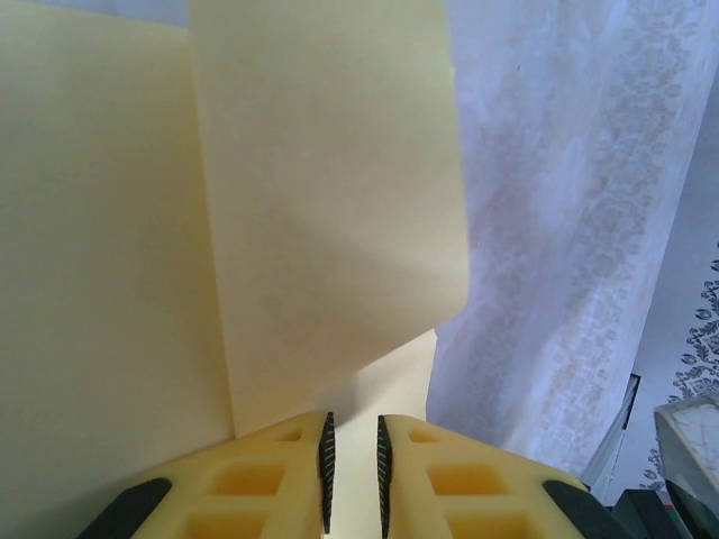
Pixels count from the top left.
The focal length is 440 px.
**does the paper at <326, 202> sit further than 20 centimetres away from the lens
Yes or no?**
no

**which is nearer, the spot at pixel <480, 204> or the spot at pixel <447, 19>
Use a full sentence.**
Between the spot at pixel <480, 204> and the spot at pixel <447, 19>, the lens is nearest to the spot at pixel <447, 19>.

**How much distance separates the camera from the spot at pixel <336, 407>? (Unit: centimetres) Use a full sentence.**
In camera coordinates, the spot at pixel <336, 407> has a depth of 9.5 centimetres.

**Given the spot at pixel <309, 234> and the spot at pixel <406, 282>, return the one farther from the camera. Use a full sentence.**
Looking at the spot at pixel <309, 234> and the spot at pixel <406, 282>, the one further back is the spot at pixel <406, 282>.

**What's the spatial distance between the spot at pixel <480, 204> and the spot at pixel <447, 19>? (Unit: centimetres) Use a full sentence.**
The spot at pixel <480, 204> and the spot at pixel <447, 19> are 4.9 centimetres apart.

